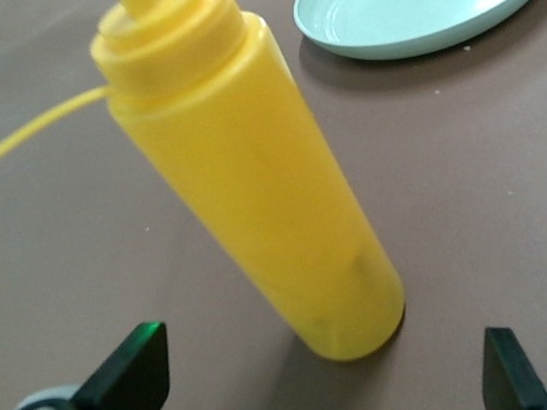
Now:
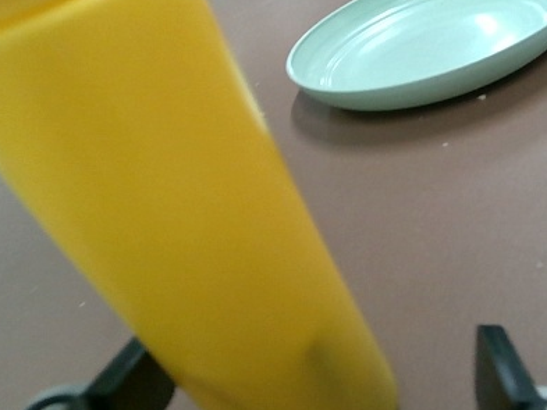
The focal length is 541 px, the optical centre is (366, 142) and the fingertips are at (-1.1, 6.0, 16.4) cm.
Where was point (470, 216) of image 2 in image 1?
[458, 154]
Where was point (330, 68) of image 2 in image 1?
[331, 16]
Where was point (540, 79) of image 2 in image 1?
[517, 31]
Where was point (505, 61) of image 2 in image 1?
[488, 19]
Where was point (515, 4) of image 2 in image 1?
out of view
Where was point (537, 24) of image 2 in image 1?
out of view
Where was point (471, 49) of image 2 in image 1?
[458, 1]
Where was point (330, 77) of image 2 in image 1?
[333, 26]
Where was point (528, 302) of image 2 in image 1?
[500, 220]
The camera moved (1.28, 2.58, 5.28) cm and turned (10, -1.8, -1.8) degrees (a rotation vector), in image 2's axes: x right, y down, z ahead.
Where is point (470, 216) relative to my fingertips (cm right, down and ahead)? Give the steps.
Match in image 1: (458, 154)
Lens distortion: small
Without the rotation = (458, 154) rotated by (-10, 1.8, 1.8) degrees = (476, 253)
Shift in y = 253 - 216 = 37 px
Pixels from centre = 253 - 142 = 111 px
Depth = (focal length * move down - pixels from centre * move ahead) / shift = (541 * 2.58 - 111 * 5.28) / 37 = (1395.78 - 586.08) / 37 = 809.7 / 37 = 21.9 cm
Right of the camera = (x - centre x) * depth / focal length = (470 - 366) * 21.9 / 541 = 4.2 cm
Down from the camera = (y - centre y) * depth / focal length = (216 - 142) * 21.9 / 541 = 3.0 cm
Offset = (right, down, depth) - fingertips = (4.2, 3.0, 21.9) - (-1.1, 6.0, 16.4) = (5.3, -3.0, 5.5) cm
Between the fingers? no
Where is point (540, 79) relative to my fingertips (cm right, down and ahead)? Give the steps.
Match in image 1: (517, 31)
Lens distortion: small
Without the rotation = (517, 31) rotated by (-10, 1.8, 1.8) degrees = (534, 131)
Shift in y = 131 - 79 = 52 px
Pixels from centre = 131 - 142 = -11 px
Depth = (focal length * move down - pixels from centre * move ahead) / shift = (541 * 2.58 - (-11) * 5.28) / 52 = (1395.78 - (-58.08)) / 52 = 1453.86 / 52 = 28.0 cm
Right of the camera = (x - centre x) * depth / focal length = (540 - 366) * 28.0 / 541 = 9.0 cm
Down from the camera = (y - centre y) * depth / focal length = (79 - 142) * 28.0 / 541 = -3.3 cm
Offset = (right, down, depth) - fingertips = (9.0, -3.3, 28.0) - (-1.1, 6.0, 16.4) = (10.1, -9.3, 11.6) cm
Between the fingers? no
